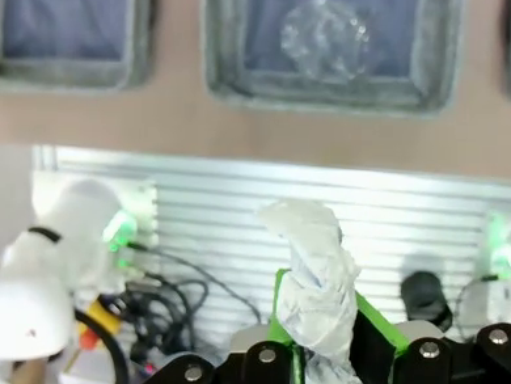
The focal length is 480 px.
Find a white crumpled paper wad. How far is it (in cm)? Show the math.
Location: (317, 271)
Edge pixels: (273, 311), (355, 298)
Size in the image = √((355 − 273)² + (311 − 298)²) = 83 px
True size ≈ 2.1 cm
Distance from the camera = focal length × true size / size in the image = 480 × 2.1 / 83 = 12.1 cm
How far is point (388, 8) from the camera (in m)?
0.555
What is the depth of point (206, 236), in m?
0.835
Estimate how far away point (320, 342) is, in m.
0.115
